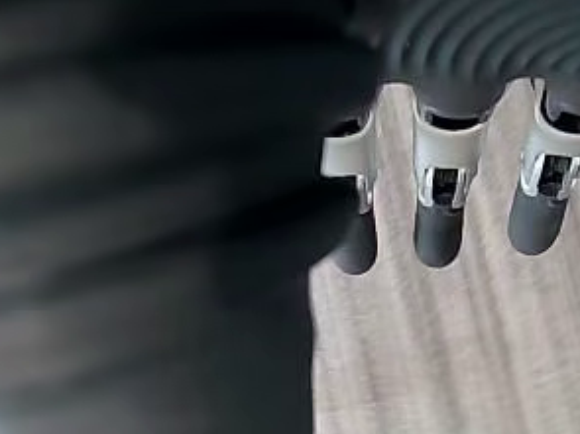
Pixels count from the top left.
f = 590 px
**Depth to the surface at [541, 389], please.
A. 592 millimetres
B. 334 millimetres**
A

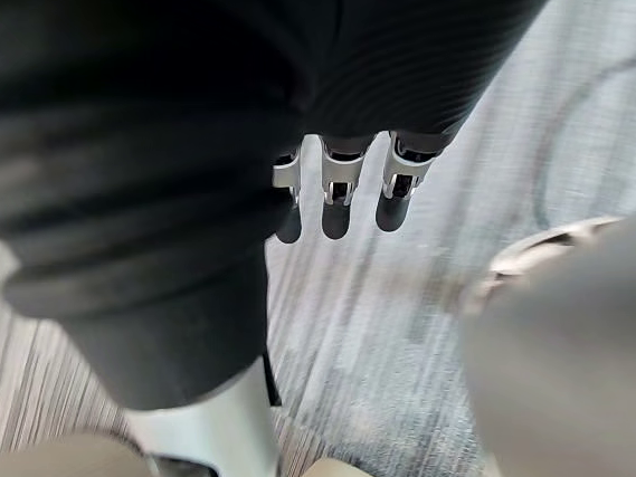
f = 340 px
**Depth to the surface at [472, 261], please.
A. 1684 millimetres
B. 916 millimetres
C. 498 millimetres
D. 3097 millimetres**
C

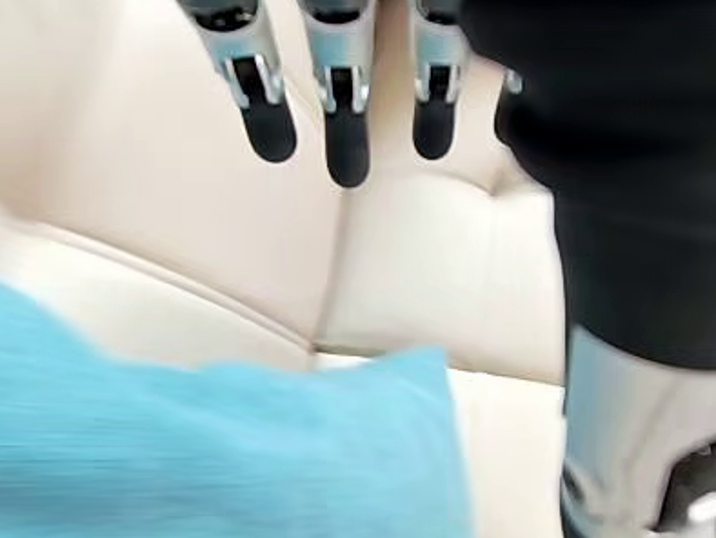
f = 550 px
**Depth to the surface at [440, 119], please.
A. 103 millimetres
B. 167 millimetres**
B

